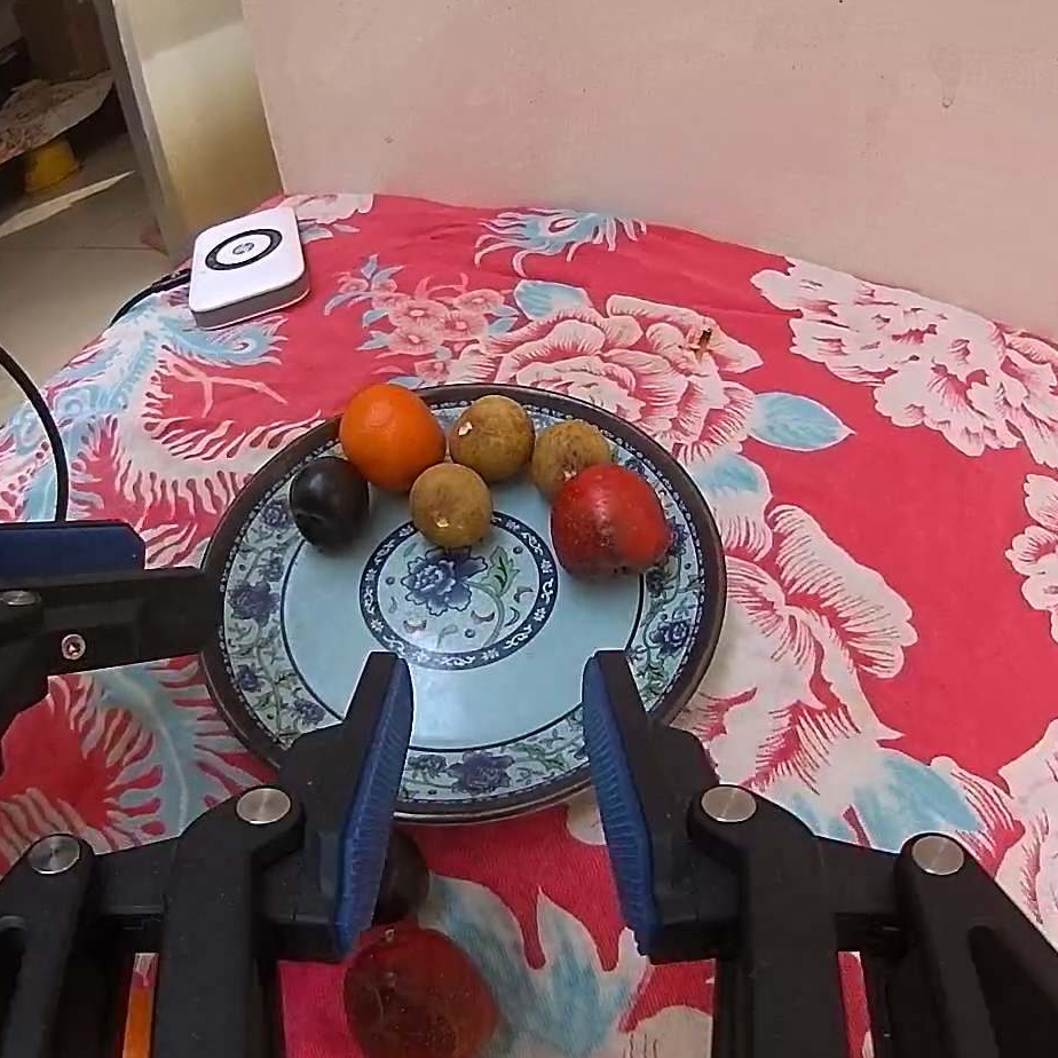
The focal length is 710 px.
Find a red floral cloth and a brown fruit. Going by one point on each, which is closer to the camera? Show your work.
Red floral cloth: pixel (999, 629), depth ≈ 17.5 cm
Brown fruit: pixel (496, 437), depth ≈ 21.1 cm
Depths: 17.5 < 21.1
Closer to the camera: red floral cloth
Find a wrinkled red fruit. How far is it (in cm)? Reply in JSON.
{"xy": [419, 1005], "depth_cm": 10.5}
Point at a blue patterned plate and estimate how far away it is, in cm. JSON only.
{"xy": [496, 633], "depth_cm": 18.9}
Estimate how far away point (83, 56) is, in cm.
213.7
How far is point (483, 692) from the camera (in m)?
0.177
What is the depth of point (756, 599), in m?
0.194
